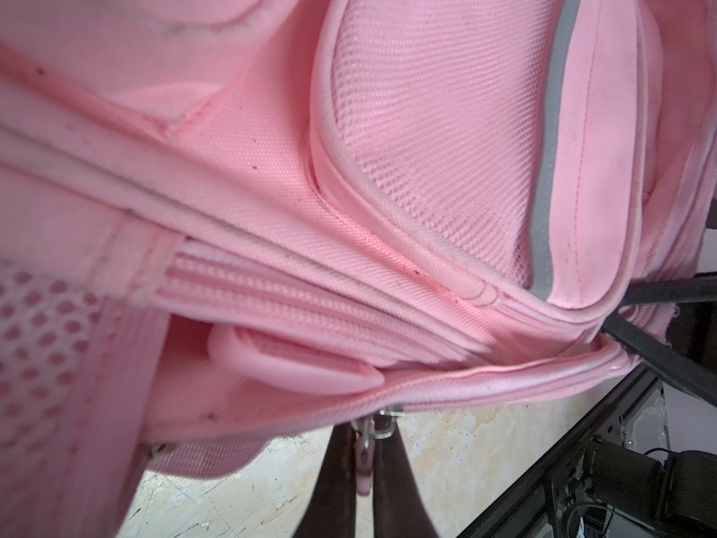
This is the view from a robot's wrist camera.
distance from camera to point (x=442, y=38)	3.2 inches
distance from camera to point (x=433, y=265)	2.9 inches
distance from camera to point (x=365, y=179)	2.5 inches
distance from camera to point (x=542, y=207)	3.6 inches
distance from camera to point (x=575, y=469)	14.1 inches
distance from camera to point (x=596, y=472)	14.1 inches
